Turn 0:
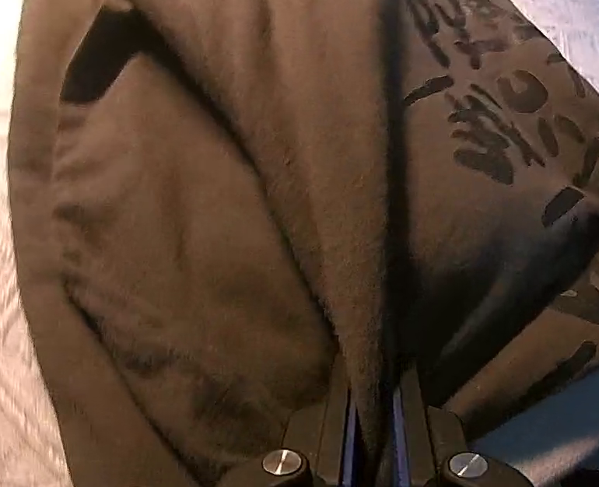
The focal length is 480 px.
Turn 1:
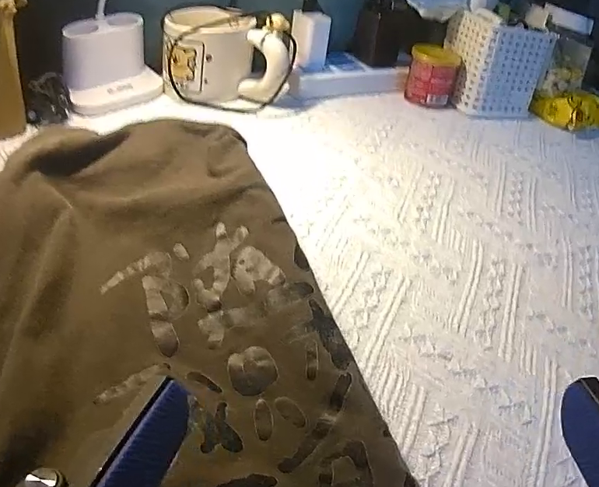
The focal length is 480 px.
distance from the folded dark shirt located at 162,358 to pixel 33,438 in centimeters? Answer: 7.8
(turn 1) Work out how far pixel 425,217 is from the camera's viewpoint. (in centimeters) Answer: 35.8
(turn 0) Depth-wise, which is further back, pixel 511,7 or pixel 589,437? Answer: pixel 511,7
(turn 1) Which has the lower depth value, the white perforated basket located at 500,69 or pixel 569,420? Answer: pixel 569,420
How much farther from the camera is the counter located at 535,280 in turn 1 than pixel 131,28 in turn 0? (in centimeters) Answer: 15.8
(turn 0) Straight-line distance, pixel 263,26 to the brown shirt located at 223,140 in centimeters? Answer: 4.2
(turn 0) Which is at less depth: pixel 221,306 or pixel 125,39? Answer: pixel 221,306
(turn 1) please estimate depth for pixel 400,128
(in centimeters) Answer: 46.7
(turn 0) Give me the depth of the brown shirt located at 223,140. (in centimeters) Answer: 14.6
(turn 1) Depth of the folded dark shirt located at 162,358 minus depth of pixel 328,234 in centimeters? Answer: -11.0
